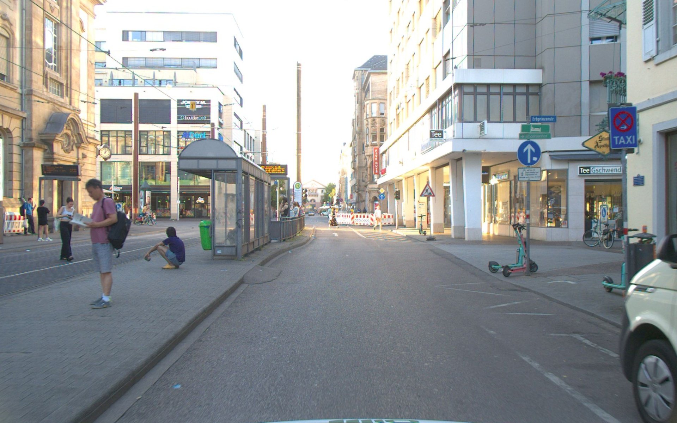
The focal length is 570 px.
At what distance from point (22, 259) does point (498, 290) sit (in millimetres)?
13436

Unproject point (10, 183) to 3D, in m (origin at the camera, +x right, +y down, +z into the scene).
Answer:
(-18.07, -1.28, 30.83)

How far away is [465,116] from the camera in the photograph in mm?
28219

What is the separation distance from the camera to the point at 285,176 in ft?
85.8

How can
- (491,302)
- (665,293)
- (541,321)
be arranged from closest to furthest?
(665,293) < (541,321) < (491,302)

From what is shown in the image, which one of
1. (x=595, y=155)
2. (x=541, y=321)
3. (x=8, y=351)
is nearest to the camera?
(x=8, y=351)

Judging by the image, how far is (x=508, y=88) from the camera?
2828 centimetres

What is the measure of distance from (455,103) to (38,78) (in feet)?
77.0

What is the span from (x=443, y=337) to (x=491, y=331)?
81 cm

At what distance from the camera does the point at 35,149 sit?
1251 inches

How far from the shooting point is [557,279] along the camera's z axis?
1280 centimetres

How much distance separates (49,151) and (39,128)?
1.29 meters

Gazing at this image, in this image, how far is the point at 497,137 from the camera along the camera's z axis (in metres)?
27.8

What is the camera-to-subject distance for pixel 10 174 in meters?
30.8

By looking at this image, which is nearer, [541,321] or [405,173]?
[541,321]

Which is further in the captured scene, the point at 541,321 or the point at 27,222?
the point at 27,222

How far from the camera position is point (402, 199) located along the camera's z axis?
5565 centimetres

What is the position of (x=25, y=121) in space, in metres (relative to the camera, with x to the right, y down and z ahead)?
(-17.79, -4.62, 31.83)

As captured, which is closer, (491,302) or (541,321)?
(541,321)

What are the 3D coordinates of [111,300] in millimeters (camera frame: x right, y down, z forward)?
(-3152, 1194, 7712)

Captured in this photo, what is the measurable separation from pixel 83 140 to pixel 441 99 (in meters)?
22.7

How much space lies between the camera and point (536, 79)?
92.0 ft

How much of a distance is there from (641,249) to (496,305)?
4963 millimetres
